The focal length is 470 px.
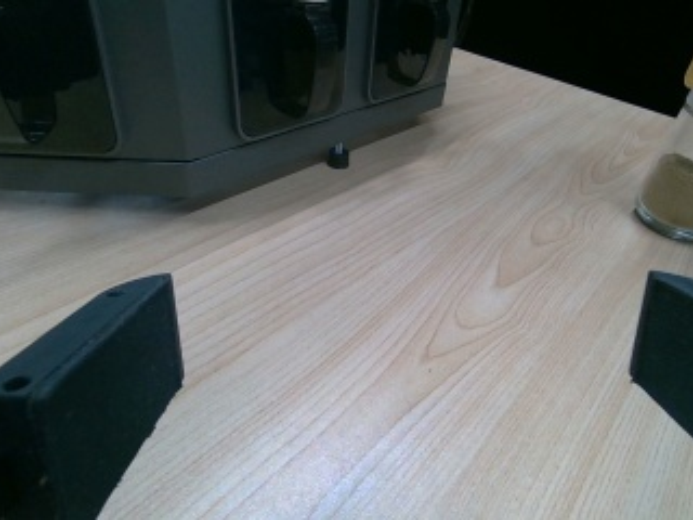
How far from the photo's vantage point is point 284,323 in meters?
0.21

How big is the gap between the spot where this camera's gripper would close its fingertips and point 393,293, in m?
0.12

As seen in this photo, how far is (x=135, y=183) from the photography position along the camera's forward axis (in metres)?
0.24

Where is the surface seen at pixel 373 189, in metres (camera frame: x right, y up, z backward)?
(0.019, 0.049, -0.328)

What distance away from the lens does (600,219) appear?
0.33m

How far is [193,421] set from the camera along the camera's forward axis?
166mm

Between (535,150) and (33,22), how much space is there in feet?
1.29

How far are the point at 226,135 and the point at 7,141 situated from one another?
0.10 m

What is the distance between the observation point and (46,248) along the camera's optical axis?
0.23 meters

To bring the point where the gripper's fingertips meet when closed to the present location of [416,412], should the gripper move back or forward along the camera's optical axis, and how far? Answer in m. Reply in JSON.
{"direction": "forward", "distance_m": 0.066}

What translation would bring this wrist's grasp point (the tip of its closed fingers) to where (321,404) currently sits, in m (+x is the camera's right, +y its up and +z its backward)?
(-0.021, -0.047, -0.065)

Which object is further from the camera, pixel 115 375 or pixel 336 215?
pixel 336 215

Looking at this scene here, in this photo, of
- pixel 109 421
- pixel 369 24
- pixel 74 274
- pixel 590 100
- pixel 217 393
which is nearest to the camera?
pixel 109 421

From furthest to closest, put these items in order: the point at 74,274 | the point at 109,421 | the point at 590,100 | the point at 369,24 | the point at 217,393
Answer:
the point at 590,100 > the point at 369,24 > the point at 74,274 > the point at 217,393 > the point at 109,421

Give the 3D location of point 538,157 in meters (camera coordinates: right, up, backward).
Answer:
(0.176, 0.094, -0.427)

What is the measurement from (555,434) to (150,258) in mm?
199

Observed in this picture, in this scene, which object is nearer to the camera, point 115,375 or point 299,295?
point 115,375

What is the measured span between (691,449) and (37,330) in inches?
10.37

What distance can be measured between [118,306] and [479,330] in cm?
17.7

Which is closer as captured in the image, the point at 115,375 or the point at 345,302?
the point at 115,375

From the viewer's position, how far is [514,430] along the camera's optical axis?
178 mm

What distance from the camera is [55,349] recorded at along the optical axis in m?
0.07

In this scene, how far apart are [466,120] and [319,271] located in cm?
31.0

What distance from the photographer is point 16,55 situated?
0.620ft

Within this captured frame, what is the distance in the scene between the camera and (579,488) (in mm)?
161

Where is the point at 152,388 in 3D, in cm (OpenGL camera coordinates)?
(-3.4, -2.3, -8.3)

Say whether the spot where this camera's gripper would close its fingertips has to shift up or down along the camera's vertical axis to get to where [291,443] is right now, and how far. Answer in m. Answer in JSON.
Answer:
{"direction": "down", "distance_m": 0.056}
